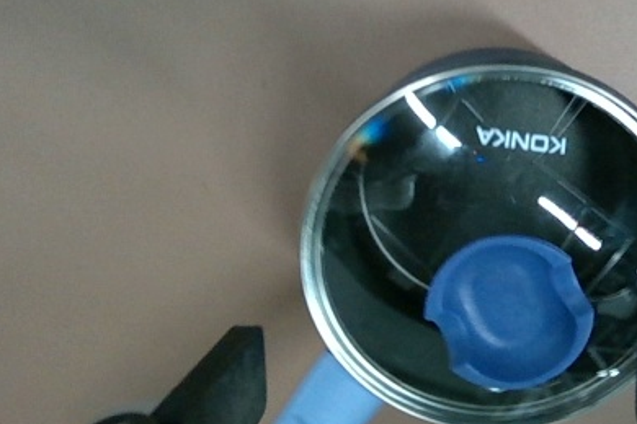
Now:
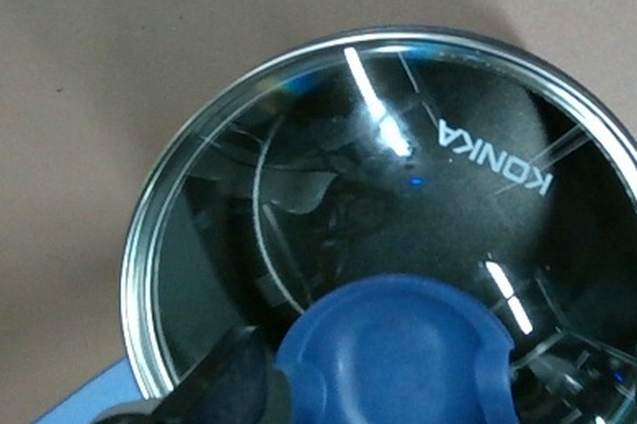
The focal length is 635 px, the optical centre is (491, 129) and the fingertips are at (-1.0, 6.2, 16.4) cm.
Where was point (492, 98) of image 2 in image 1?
[507, 98]
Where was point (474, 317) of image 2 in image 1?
[540, 250]
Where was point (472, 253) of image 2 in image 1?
[530, 208]
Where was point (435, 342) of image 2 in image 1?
[522, 273]
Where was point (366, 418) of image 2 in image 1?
[494, 333]
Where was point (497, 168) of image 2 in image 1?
[526, 147]
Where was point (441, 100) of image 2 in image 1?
[473, 113]
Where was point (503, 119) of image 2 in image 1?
[520, 110]
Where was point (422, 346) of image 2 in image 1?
[515, 279]
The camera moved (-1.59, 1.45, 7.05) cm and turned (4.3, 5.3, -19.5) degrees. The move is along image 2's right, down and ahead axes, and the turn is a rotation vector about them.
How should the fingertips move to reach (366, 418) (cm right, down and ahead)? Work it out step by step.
In image 1: (494, 333)
Lens distortion: small
Corrected for the turn = (494, 333) rotated by (-4.3, -5.3, 19.5) degrees = (356, 367)
Shift in y = 367 - 418 = -51 px
Pixels from centre = 367 - 129 = 238 px
Depth = (focal length * move down - pixels from centre * move ahead) / shift = (635 * 1.45 - 238 * 7.05) / (-51) = (920.75 - 1677.9) / (-51) = -757.15 / (-51) = 14.8 cm
Right of the camera = (x - centre x) * depth / focal length = (366 - 491) * 14.8 / 635 = -2.9 cm
Down from the camera = (y - centre y) * depth / focal length = (418 - 129) * 14.8 / 635 = 6.7 cm
From the fingertips = (right, down, depth) - fingertips = (-2.9, 6.7, 14.8) - (-1.0, 6.2, 16.4) = (-1.9, 0.5, -1.6) cm
Would closing now pinch that exact spot? yes
